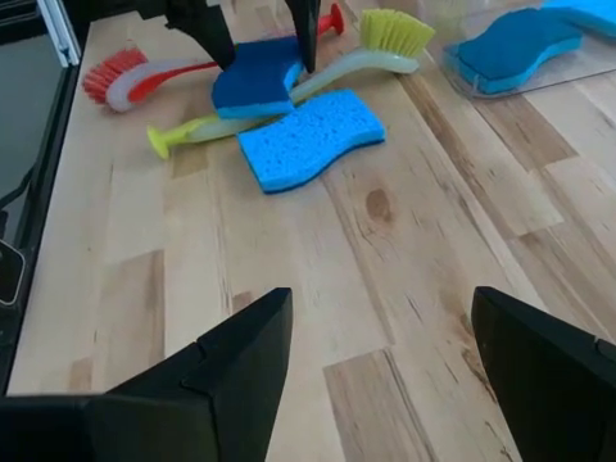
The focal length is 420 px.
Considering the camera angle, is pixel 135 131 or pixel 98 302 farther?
pixel 135 131

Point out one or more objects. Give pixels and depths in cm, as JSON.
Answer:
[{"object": "yellow-green brush", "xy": [344, 64], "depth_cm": 36.2}]

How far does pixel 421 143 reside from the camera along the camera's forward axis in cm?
32.3

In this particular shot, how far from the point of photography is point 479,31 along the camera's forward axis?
40.3 centimetres

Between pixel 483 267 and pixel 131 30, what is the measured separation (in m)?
0.514

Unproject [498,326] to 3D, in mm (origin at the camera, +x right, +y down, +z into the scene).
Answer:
(41, 21, 86)

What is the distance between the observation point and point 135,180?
1.179 ft

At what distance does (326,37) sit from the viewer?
444mm

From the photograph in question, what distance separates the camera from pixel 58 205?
0.357 meters

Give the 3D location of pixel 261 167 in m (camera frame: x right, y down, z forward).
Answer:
(-0.034, -0.048, 0.317)

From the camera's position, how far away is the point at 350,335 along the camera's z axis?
0.787 ft

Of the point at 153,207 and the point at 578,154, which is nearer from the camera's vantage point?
the point at 578,154

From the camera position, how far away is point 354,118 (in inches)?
13.00

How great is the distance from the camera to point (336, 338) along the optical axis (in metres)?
0.241

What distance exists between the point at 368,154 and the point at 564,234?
151mm

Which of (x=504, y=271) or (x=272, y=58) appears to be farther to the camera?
(x=272, y=58)

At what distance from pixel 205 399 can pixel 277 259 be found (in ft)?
0.737

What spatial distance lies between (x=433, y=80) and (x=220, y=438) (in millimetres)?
371
